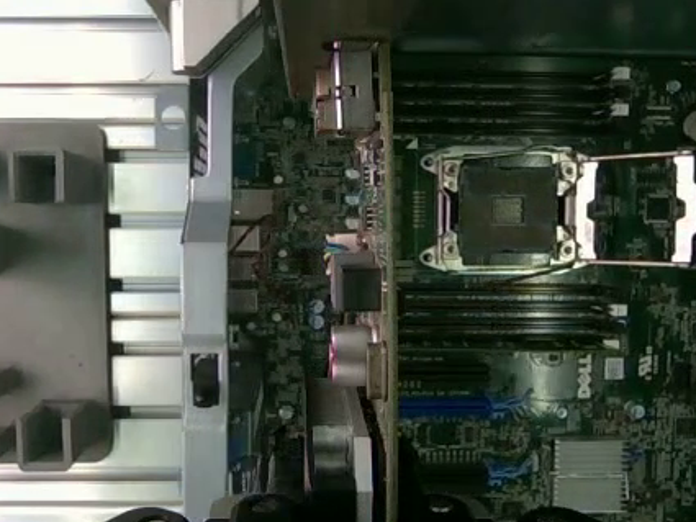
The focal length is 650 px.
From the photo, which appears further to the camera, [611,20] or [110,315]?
[110,315]

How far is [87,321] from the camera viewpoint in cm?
38.5

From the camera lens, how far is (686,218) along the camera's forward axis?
0.34m

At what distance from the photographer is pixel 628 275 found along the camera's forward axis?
1.289 feet

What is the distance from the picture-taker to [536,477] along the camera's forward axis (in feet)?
1.29

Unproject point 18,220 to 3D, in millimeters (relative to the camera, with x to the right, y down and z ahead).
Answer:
(-199, -25, 378)

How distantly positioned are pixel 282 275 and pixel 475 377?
0.424 feet

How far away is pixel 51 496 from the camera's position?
1.283 feet

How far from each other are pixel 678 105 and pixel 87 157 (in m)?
0.35

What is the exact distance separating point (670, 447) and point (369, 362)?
1.107ft

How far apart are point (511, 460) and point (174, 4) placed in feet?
1.03

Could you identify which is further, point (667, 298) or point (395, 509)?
point (667, 298)

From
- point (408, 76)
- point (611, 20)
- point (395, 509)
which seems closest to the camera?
point (395, 509)

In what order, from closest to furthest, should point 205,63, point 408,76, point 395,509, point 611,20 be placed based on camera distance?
point 395,509, point 205,63, point 611,20, point 408,76

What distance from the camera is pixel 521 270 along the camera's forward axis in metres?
0.39

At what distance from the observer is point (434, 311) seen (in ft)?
1.26

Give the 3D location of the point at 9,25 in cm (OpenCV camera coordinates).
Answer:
(-20.6, -14.4, 37.9)

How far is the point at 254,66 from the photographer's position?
0.25 metres

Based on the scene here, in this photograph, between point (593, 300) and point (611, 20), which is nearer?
point (611, 20)

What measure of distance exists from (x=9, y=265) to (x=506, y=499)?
333 mm

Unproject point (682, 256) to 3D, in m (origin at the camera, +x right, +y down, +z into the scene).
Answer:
(0.176, -0.003, 0.348)

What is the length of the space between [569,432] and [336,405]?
300 mm

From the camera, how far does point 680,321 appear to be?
39.7cm
